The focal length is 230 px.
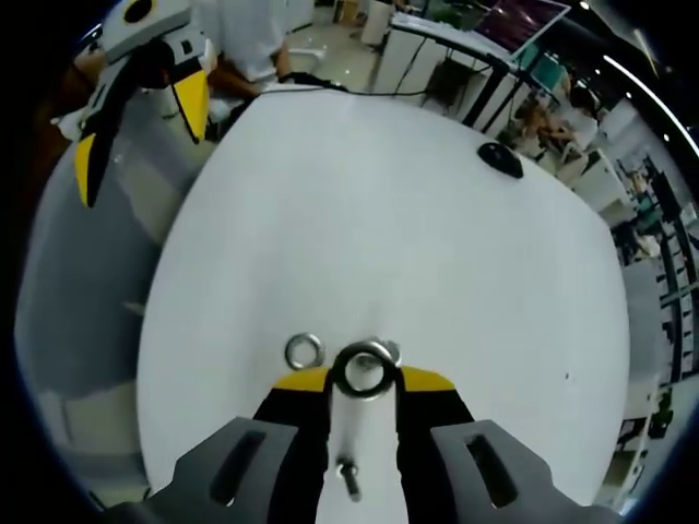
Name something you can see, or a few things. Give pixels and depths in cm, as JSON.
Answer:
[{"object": "large washer", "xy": [365, 370], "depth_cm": 19.6}]

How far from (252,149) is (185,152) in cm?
9.6

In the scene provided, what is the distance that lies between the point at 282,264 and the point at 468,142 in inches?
15.50

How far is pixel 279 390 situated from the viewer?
0.076 meters

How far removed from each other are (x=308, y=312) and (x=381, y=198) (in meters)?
0.155

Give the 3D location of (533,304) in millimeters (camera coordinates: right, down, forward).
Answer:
(252, 53, 260)

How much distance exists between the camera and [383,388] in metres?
0.120

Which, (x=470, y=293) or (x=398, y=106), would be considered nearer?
(x=470, y=293)

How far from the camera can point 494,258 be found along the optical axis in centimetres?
26.9

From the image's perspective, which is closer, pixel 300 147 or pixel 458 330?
pixel 458 330

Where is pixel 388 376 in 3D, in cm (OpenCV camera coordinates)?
(1.7, 6.2, 12.0)

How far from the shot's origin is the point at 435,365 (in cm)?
20.8

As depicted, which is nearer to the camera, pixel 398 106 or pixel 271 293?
pixel 271 293

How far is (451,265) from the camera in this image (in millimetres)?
251

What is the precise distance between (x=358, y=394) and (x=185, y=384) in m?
0.175

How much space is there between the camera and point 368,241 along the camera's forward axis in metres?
0.241

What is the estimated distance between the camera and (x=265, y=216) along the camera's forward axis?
0.753ft

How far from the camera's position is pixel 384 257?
238 mm
